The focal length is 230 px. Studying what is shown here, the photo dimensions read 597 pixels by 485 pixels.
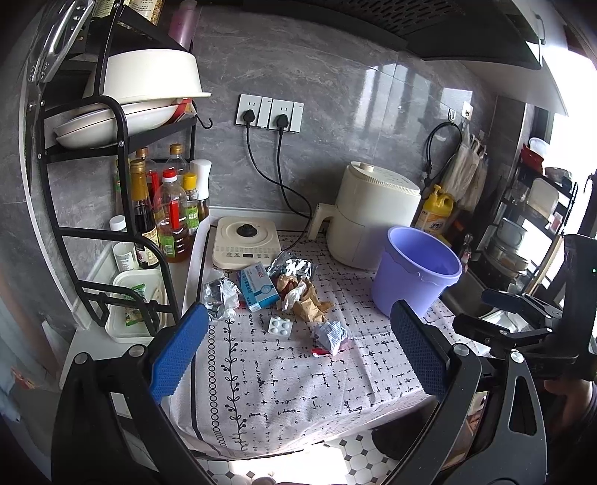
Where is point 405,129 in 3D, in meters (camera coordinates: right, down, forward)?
(0.361, -0.367, 0.646)

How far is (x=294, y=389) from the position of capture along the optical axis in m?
0.309

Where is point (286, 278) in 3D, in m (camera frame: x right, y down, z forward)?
(-0.023, 0.077, 0.448)

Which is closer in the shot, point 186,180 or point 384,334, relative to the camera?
point 384,334

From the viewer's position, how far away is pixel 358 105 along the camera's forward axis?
58.0 centimetres

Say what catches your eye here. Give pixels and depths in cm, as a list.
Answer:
- cream air fryer (372,221): 53.6 cm
- black-and-white patterned tablecloth (298,391): 30.7 cm
- cream induction cooker (244,246): 56.9 cm

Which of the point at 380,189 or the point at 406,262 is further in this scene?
the point at 380,189

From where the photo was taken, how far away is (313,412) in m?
0.279

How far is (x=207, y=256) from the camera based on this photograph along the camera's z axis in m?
0.547

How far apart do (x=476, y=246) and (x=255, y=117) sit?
0.974 meters

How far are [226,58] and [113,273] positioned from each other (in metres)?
0.598

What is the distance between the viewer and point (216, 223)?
669mm

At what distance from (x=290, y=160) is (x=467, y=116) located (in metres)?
0.754

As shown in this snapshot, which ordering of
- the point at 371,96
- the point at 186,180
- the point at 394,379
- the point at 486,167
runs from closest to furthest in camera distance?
the point at 394,379 → the point at 186,180 → the point at 371,96 → the point at 486,167

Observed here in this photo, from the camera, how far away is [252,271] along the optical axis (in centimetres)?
48.7

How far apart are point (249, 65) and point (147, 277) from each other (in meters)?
0.575

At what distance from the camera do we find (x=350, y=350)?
392 millimetres

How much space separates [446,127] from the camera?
656 millimetres
